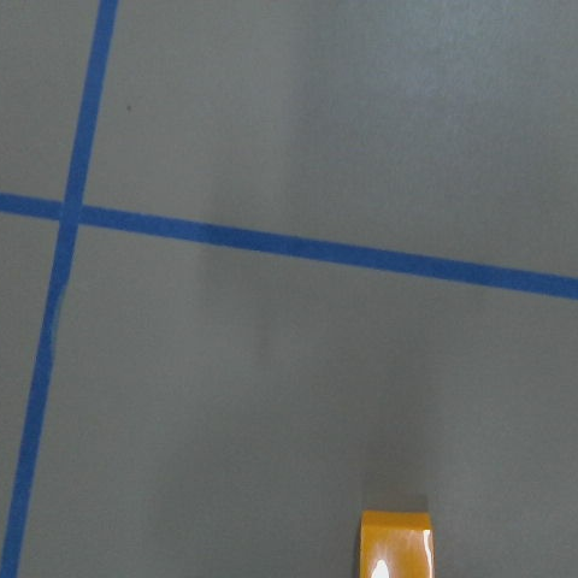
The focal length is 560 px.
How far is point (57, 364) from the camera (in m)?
0.278
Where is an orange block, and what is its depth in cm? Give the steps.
Position in the image: (396, 544)
Opposite edges: (359, 544), (434, 544)
Size in the image = 434 - 359 = 75 px
Real size: about 3.2 cm
Distance from the camera = focal length * real size / size in the image = 560 * 3.2 / 75 = 23.9 cm
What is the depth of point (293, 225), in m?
0.270
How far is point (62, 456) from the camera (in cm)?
27.7
